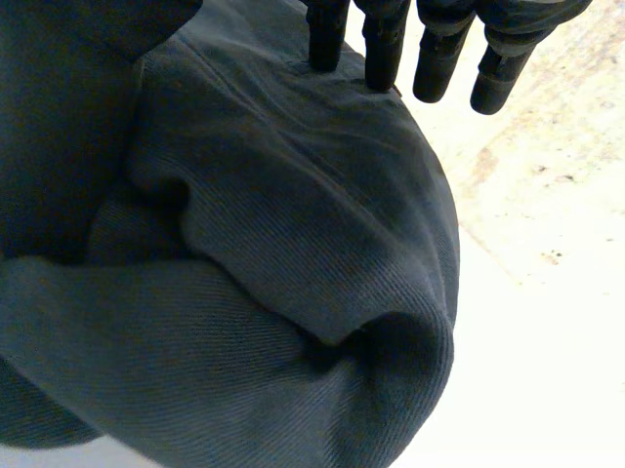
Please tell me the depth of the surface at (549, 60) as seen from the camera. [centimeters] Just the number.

59.0

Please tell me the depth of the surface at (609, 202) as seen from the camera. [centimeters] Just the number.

55.0

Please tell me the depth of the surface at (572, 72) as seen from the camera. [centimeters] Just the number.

57.5

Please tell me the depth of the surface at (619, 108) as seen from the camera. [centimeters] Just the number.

54.4

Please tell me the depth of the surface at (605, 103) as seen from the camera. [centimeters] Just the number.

55.2

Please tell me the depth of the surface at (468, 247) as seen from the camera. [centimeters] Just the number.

56.3

